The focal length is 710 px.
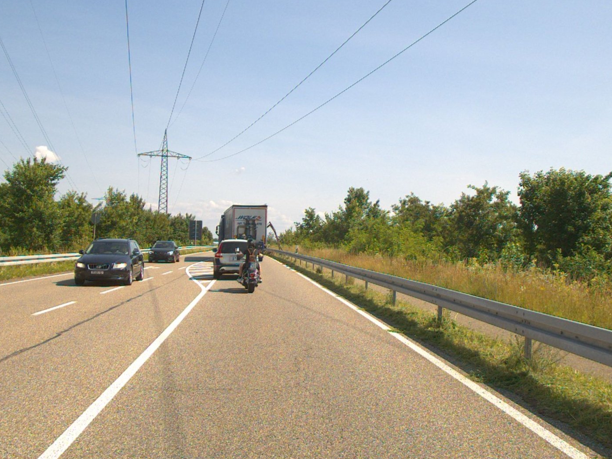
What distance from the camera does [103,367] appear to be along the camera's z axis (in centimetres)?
828

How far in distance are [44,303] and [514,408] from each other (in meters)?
12.5

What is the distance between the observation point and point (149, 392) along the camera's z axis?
7043 mm

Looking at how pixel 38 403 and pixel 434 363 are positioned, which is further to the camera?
pixel 434 363

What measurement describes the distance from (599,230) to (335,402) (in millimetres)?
29149

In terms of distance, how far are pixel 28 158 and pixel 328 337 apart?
36665mm

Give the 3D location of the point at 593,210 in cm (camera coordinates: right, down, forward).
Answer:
(1367, -85, 3443)

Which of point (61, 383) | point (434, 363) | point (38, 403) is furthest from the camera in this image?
point (434, 363)

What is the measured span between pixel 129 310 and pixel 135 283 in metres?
9.31

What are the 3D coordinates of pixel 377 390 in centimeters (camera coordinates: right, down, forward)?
(73, 156, 726)

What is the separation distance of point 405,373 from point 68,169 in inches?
1542

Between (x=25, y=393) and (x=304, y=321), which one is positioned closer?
(x=25, y=393)

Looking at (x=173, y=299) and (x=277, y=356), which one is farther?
(x=173, y=299)

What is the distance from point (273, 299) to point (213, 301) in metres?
1.64

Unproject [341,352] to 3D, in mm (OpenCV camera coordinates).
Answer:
(483, 1604, 9719)

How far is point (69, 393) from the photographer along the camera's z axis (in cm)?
685

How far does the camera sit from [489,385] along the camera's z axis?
298 inches

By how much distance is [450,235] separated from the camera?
50.9 meters

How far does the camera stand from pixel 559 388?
7.06m

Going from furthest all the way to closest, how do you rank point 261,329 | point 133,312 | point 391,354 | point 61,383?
point 133,312 > point 261,329 > point 391,354 > point 61,383

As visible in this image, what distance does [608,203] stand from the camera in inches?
1421

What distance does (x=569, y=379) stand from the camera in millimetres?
7596

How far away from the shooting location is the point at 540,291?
16.4 metres
